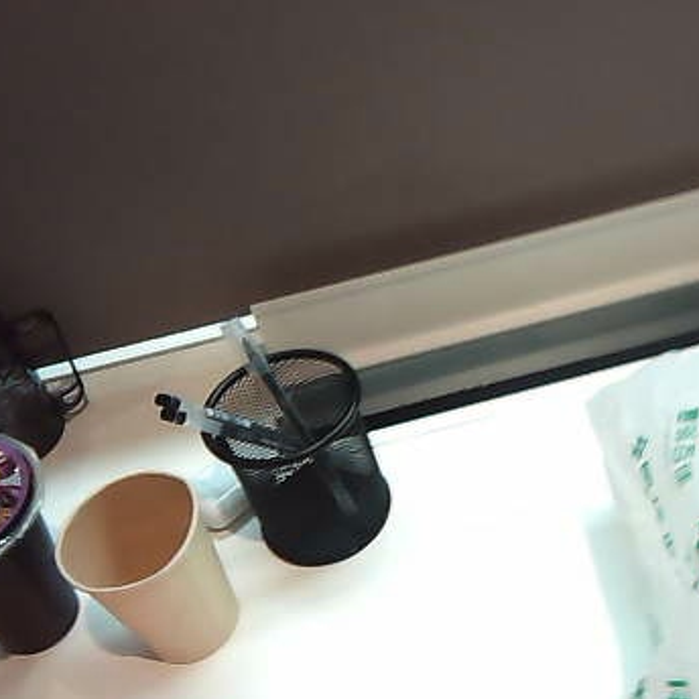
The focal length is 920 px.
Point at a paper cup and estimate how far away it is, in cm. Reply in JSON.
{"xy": [135, 549], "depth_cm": 51.8}
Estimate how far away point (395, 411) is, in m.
0.637
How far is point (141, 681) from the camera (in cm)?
51.7
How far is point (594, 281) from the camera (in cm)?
68.9
